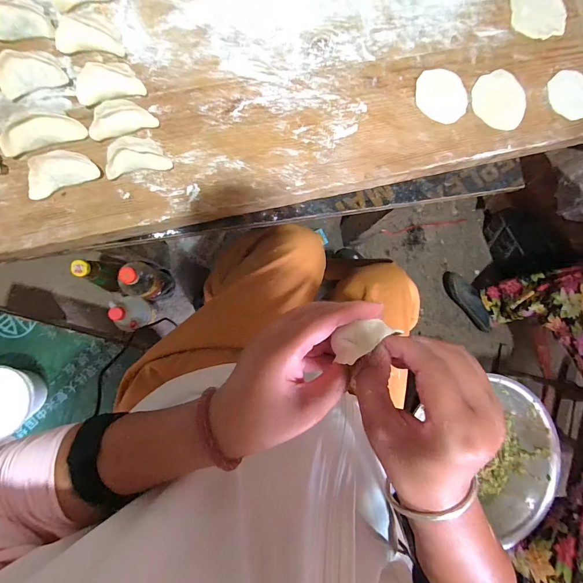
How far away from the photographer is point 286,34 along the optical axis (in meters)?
0.40

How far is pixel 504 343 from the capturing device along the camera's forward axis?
3.448 ft

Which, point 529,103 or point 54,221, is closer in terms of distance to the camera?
point 54,221

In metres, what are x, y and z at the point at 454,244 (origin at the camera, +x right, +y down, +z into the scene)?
(0.547, -0.156, 1.093)

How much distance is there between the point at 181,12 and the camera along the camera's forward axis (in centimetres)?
38.0

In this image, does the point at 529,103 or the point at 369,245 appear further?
the point at 369,245

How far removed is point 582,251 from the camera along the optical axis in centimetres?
73.1

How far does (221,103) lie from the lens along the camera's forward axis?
378 mm

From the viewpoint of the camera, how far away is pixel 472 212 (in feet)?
3.52

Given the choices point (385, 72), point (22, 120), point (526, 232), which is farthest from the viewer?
point (526, 232)

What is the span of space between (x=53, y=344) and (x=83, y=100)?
0.44 m

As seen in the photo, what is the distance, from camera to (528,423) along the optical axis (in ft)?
2.32

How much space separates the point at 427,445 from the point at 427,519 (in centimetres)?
8.5

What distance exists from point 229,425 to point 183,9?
458mm

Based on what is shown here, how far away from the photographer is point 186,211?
1.184ft

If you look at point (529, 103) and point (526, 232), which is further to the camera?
point (526, 232)

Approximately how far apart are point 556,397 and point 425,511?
116.7 cm

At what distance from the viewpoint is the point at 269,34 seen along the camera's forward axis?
393 millimetres

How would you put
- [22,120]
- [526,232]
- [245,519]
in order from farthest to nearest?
[526,232] → [22,120] → [245,519]

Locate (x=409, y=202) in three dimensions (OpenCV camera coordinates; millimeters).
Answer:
(158, -119, 435)

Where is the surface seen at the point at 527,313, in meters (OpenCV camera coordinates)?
(0.630, 0.060, 0.872)

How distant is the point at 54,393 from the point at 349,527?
58.5cm

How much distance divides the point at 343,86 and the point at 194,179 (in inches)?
8.52
